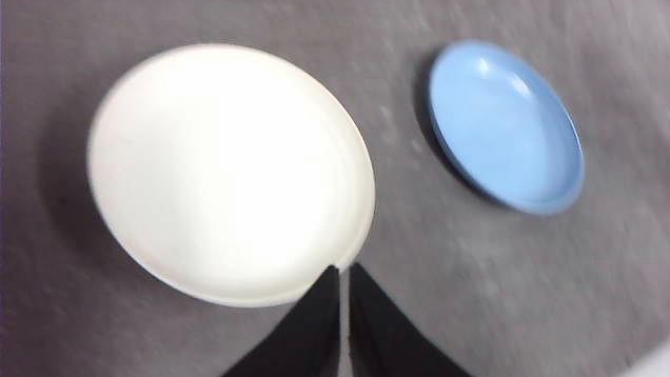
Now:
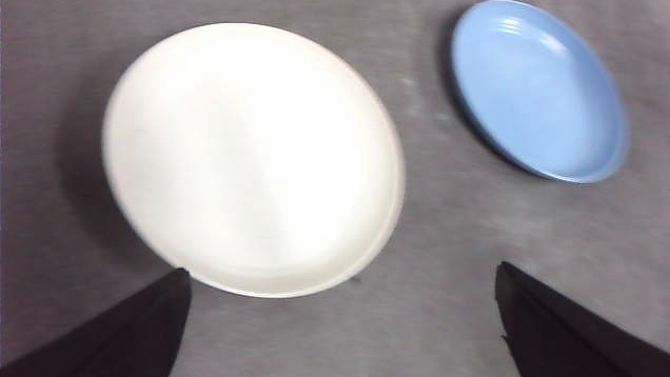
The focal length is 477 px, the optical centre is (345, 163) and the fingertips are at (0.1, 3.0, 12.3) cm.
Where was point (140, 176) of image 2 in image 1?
[121, 184]
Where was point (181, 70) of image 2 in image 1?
[170, 86]
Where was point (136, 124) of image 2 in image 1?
[122, 135]
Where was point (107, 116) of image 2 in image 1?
[94, 125]
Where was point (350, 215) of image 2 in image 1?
[321, 231]
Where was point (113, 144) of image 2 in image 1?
[97, 152]
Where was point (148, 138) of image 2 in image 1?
[132, 149]
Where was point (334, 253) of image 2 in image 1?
[302, 266]
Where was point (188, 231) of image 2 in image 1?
[162, 239]
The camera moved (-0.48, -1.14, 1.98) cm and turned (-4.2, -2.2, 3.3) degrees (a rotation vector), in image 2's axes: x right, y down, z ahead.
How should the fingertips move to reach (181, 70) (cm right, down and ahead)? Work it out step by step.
Same point in image 1: (170, 86)
Lens distortion: small
Without the rotation = (170, 86) rotated by (4.2, 2.2, -3.3) degrees = (183, 61)
Parallax in y = 61 - 70 = -9 px, too small to triangulate
Depth by eye ~ 34.1 cm
Right of the camera = (x - centre x) * depth / focal length = (181 - 345) * 34.1 / 477 = -11.7 cm
Down from the camera = (y - centre y) * depth / focal length = (70 - 163) * 34.1 / 477 = -6.6 cm
Offset = (right, down, depth) - fingertips = (-11.7, -6.6, 34.1) - (0.1, 3.0, 12.3) = (-11.8, -9.6, 21.8) cm
If I closed now, would that point be between the fingertips? no
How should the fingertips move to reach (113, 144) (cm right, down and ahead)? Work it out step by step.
Same point in image 1: (97, 152)
Lens distortion: small, but the parallax is too slight for a reliable depth
Depth by eye ~ 29.3 cm
Right of the camera ~ -14.1 cm
Down from the camera ~ -1.2 cm
Offset = (right, down, depth) - fingertips = (-14.1, -1.2, 29.3) - (0.1, 3.0, 12.3) = (-14.2, -4.2, 17.0) cm
If I closed now, would that point be between the fingertips? no
